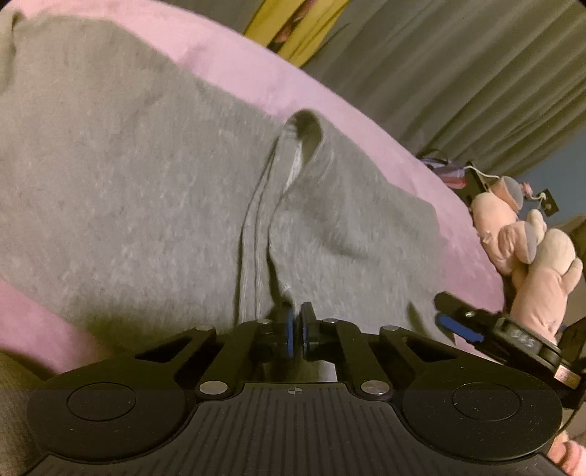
Where along the depth axis is the spot at pixel [419, 81], counting from the camera?
(A) 102.4 centimetres (B) 32.7 centimetres (C) 57.9 centimetres (D) 18.5 centimetres
-> A
Where along the depth axis is the spot at pixel [482, 47], counting from the camera?
(A) 46.3 centimetres (B) 78.4 centimetres (C) 132.6 centimetres
-> B
Where along the depth axis is the spot at pixel [386, 339], counting from the camera?
(A) 38.5 centimetres (B) 80.5 centimetres (C) 8.8 centimetres (D) 18.4 centimetres
-> C
Where along the depth axis is the spot at pixel [163, 36], counting from the camera?
(A) 24.8 centimetres (B) 13.6 centimetres (C) 7.5 centimetres
-> A
Where along the depth axis is the spot at pixel [238, 174], counting from the camera?
(A) 45.5 centimetres (B) 21.1 centimetres
-> B
Where along the depth axis is the spot at pixel [452, 269], counting from the camera?
(A) 80.2 centimetres (B) 42.5 centimetres (C) 22.5 centimetres (D) 151.4 centimetres
-> B
